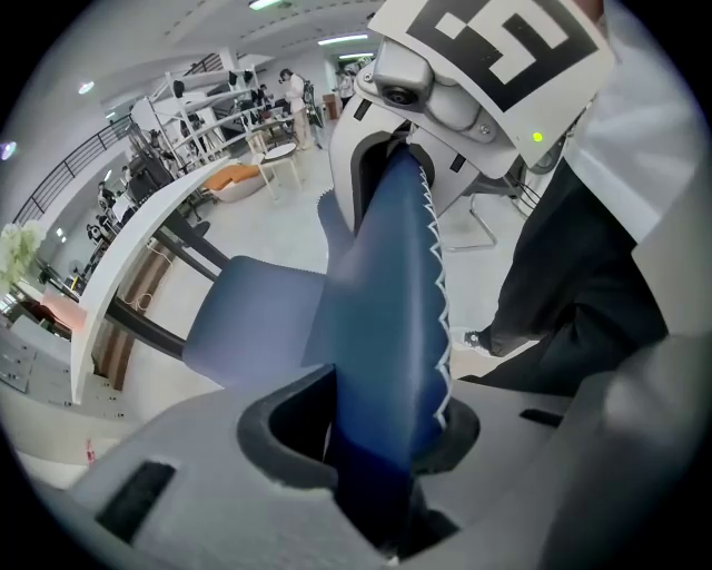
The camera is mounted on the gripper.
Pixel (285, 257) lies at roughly 1151 mm from the camera.
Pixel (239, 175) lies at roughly 1589 mm from the camera.
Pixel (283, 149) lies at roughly 1325 mm from the camera.
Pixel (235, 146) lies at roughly 3058 mm from the camera.
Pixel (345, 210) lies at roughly 143 mm from the camera.
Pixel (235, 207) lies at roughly 1710 mm from the camera.
